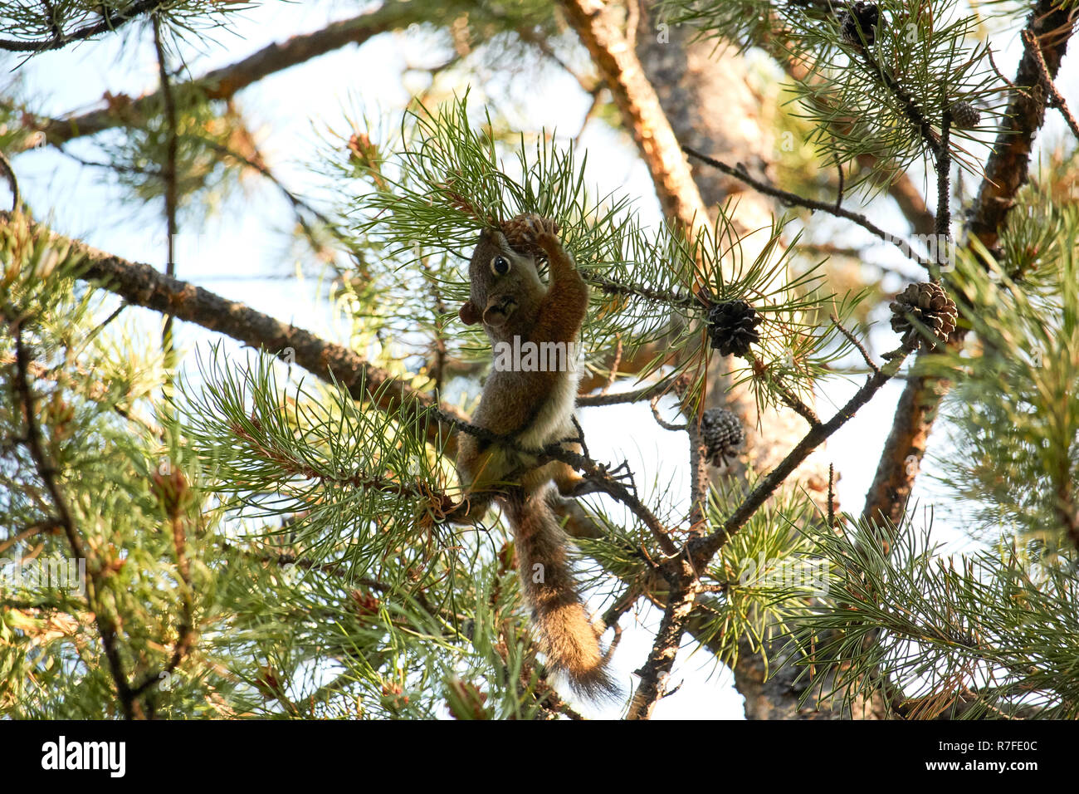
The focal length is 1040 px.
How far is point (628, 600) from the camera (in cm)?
72.9
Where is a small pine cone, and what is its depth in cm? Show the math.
Position in the image: (924, 315)
Edges: (889, 307), (957, 319)
Apparent size = √((957 − 889)² + (319 − 307)²) = 69 px
Real size ≈ 3.5 cm
Distance = focal length × real size ÷ apparent size = 1040 × 3.5 ÷ 69 = 52.8 cm
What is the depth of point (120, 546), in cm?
45.0
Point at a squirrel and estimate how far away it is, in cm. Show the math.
Position in the image: (532, 426)
Edges: (513, 222), (578, 692)
Apparent size = √((578 − 513)² + (692 − 222)²) = 474 px
Real size ≈ 34.8 cm
Distance = focal length × real size ÷ apparent size = 1040 × 34.8 ÷ 474 = 76.4 cm
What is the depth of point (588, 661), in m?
0.70
